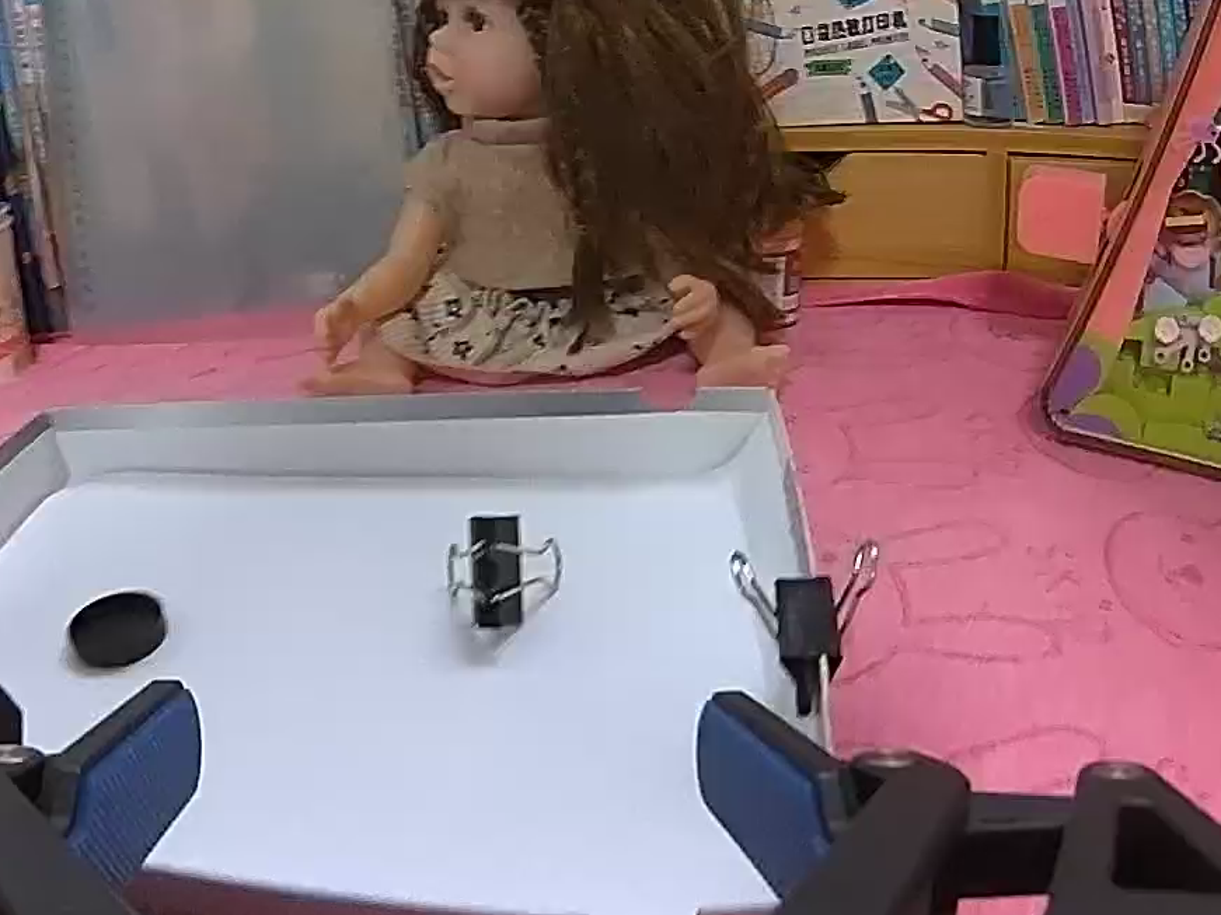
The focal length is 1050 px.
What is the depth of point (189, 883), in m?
0.199
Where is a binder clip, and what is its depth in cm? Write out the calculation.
Pixel: (489, 565)
Opposite edges: (504, 516), (504, 628)
Span in pixels = 628 - 516 = 112 px
True span ≈ 3.4 cm
Distance = focal length · true span / span in pixels = 1050 · 3.4 / 112 = 31.9 cm
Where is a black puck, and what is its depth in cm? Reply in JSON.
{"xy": [117, 629], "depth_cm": 32.6}
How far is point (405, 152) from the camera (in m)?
0.554
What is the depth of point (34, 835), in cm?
7.5
